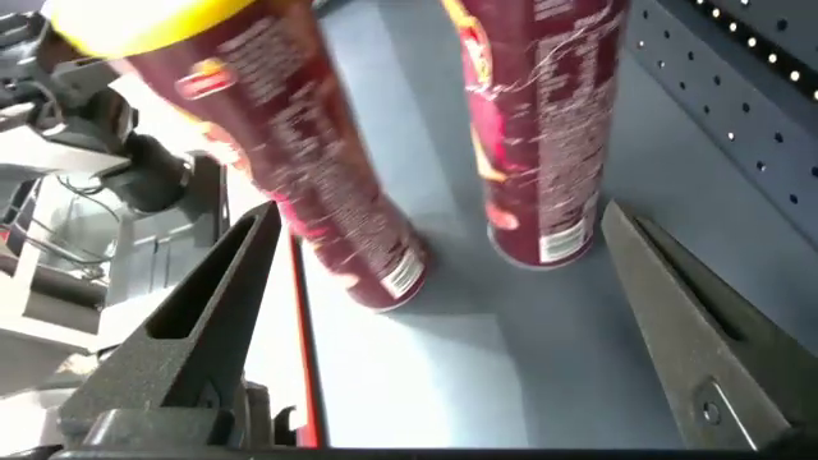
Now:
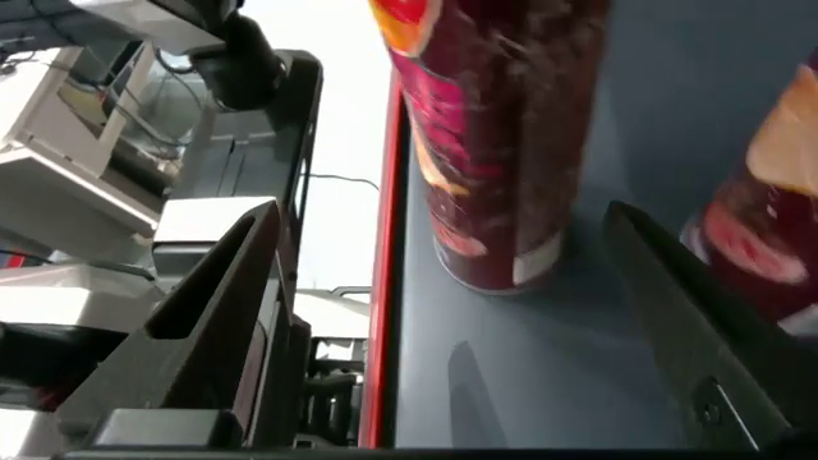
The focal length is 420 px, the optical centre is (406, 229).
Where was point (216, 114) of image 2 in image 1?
[134, 221]
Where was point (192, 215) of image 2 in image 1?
[129, 315]
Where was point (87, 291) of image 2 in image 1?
[44, 410]
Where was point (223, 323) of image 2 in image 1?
on the gripper
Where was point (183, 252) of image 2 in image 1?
hidden
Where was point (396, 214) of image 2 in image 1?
[297, 259]
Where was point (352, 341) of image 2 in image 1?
hidden
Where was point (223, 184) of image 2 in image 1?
[154, 279]
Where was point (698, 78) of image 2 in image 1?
hidden
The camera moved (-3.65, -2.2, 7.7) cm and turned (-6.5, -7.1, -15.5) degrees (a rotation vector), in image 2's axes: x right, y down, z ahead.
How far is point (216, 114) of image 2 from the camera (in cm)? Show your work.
Same point in image 1: (134, 221)
Lens distortion: small
With the camera's turn undone = (134, 221) rotated by (6.5, 7.1, 15.5) degrees = (216, 113)
Shift in y = 113 - 114 = -1 px, too small to triangulate
Depth by eye ~ 49.5 cm
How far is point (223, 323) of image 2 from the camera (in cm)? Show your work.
Same point in image 1: it moves with the camera, so can't triangulate
Depth by eye ~ 9.0 cm
